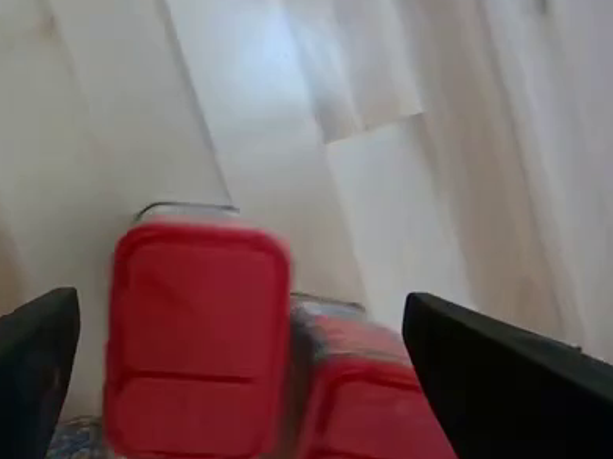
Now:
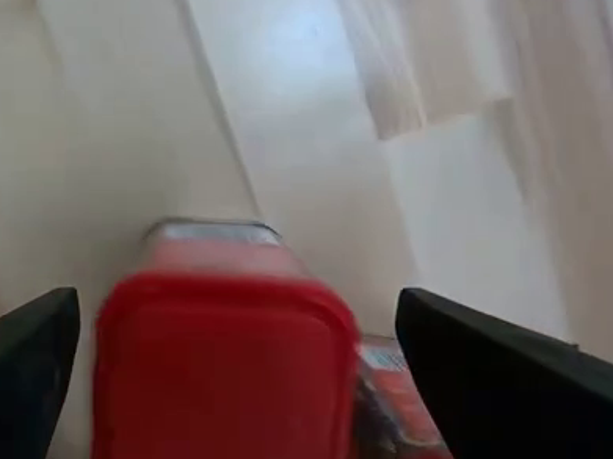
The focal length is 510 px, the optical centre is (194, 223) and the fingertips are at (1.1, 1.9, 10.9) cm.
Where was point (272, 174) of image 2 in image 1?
[240, 169]
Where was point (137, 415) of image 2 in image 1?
[140, 325]
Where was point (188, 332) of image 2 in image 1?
[176, 265]
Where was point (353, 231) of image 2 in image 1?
[305, 217]
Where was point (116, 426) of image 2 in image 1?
[126, 327]
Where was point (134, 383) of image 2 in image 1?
[138, 301]
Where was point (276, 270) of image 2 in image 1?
[237, 229]
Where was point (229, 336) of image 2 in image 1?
[204, 267]
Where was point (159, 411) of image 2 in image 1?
[155, 321]
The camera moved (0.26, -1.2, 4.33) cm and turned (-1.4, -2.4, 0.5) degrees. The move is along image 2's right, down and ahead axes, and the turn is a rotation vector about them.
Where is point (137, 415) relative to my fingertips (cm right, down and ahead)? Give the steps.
In image 1: (140, 325)
Lens distortion: small
Corrected for the turn = (140, 325) rotated by (1.4, 2.4, -0.5) degrees = (163, 312)
Parallax in y = 312 - 415 = -103 px
Pixels from centre = 312 - 223 = 89 px
Depth = (focal length · move down - pixels from centre · move ahead) / parallax = (510 · (-1.2) - 89 · 4.33) / (-103) = (-612 - 385.37) / (-103) = -997.37 / (-103) = 9.7 cm
Right of the camera = (x - centre x) · depth / focal length = (137 - 194) · 9.7 / 510 = -1.1 cm
Down from the camera = (y - centre y) · depth / focal length = (415 - 223) · 9.7 / 510 = 3.7 cm
From the fingertips = (right, down, depth) - fingertips = (-1.1, 3.7, 9.7) - (1.1, 1.9, 10.9) = (-2.2, 1.8, -1.2) cm
If I closed now, would that point be between the fingertips? maybe
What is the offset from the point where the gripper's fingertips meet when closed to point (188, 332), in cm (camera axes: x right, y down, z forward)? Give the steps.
In image 1: (176, 265)
Lens distortion: small
Corrected for the turn = (176, 265) rotated by (1.4, 2.4, -0.5) degrees = (198, 253)
Parallax in y = 253 - 332 = -79 px
Pixels from centre = 253 - 223 = 30 px
Depth = (focal length · move down - pixels from centre · move ahead) / parallax = (510 · (-1.2) - 30 · 4.33) / (-79) = (-612 - 129.9) / (-79) = -741.9 / (-79) = 9.4 cm
Right of the camera = (x - centre x) · depth / focal length = (188 - 194) · 9.4 / 510 = -0.1 cm
Down from the camera = (y - centre y) · depth / focal length = (332 - 223) · 9.4 / 510 = 2.0 cm
From the fingertips = (right, down, depth) - fingertips = (-0.1, 2.0, 9.4) - (1.1, 1.9, 10.9) = (-1.2, 0.1, -1.5) cm
If I closed now, would that point be between the fingertips? yes
